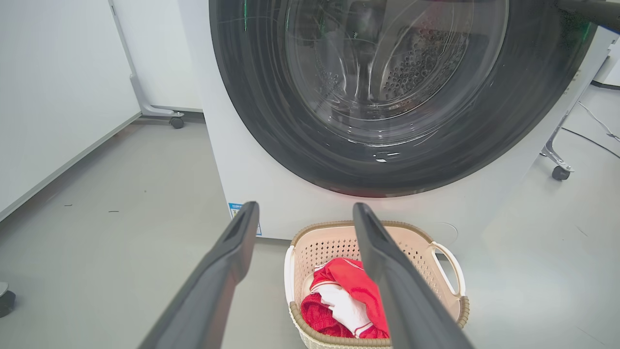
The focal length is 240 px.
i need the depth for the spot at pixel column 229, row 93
That's 34.6 cm.
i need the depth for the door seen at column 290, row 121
That's 37.4 cm.
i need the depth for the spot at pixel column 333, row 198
That's 48.8 cm.
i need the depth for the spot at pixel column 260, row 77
That's 33.7 cm.
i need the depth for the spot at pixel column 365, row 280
That's 42.3 cm.
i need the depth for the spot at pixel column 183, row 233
That's 63.3 cm.
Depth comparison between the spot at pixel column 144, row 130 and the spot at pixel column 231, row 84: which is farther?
The spot at pixel column 144, row 130 is further.
